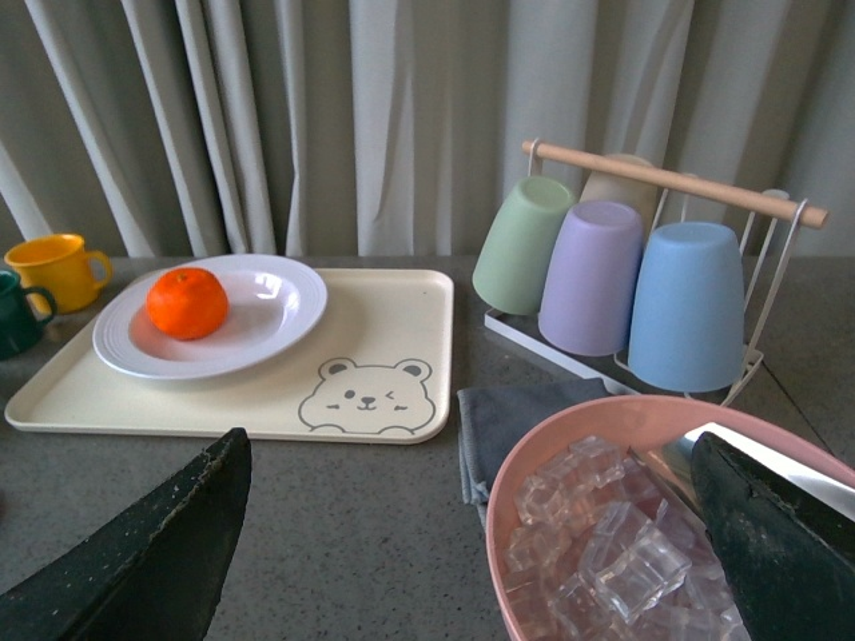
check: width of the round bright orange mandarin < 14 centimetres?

Yes.

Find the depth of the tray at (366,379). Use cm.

48.1 centimetres.

